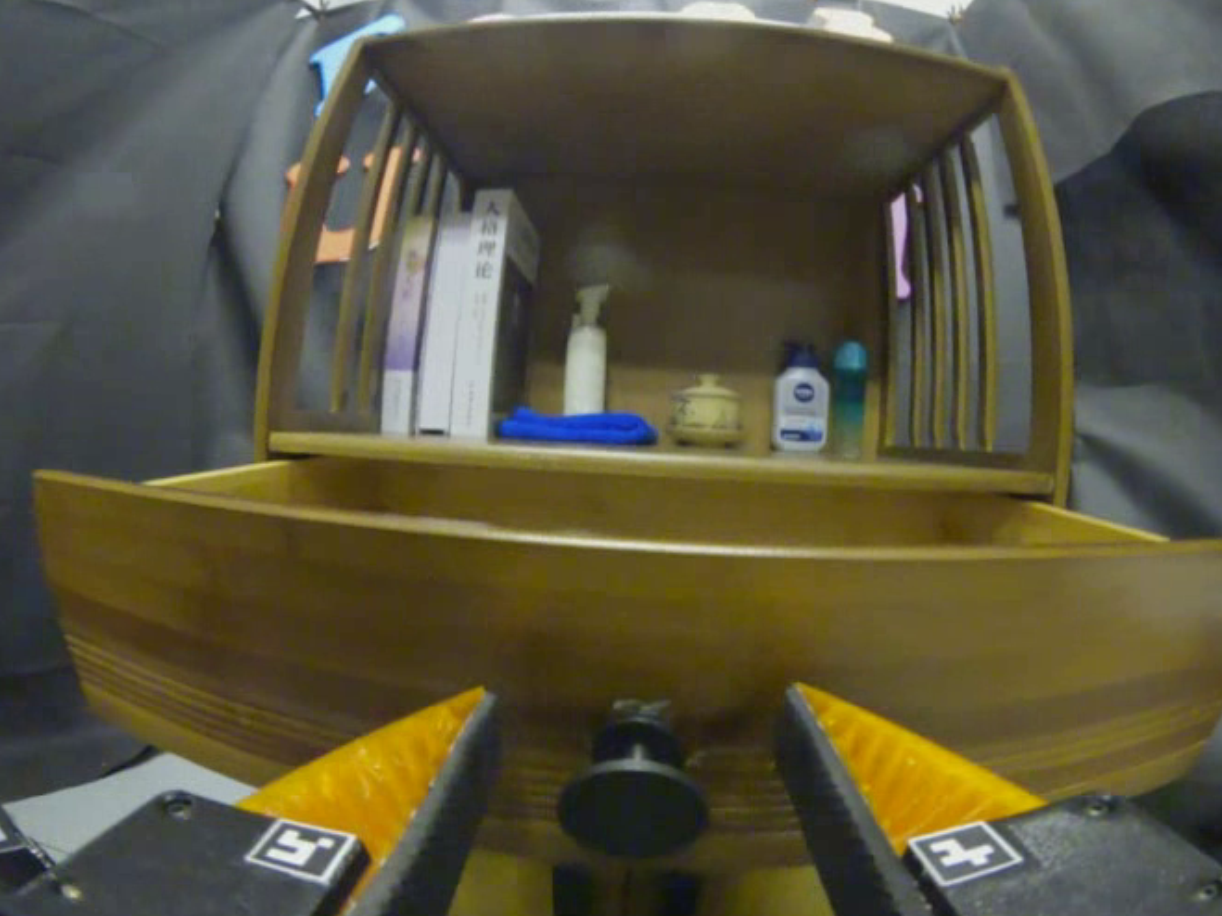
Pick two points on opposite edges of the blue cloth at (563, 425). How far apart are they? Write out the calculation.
Actual span: about 14.0 cm
Endpoints: (503, 422), (655, 432)
Span in the image = sqrt((655 - 503)^2 + (432 - 422)^2) = 152 px
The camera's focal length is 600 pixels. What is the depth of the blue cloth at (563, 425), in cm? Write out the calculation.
Depth = focal length * actual span / span in the image = 600 * 14.0 / 152 = 55.3 cm
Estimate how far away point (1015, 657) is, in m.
0.144
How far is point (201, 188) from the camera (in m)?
0.869
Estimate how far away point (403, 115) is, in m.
0.440
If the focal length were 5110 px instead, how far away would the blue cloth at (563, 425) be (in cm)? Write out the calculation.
Depth = focal length * actual span / span in the image = 5110 * 14.0 / 152 = 470.7 cm
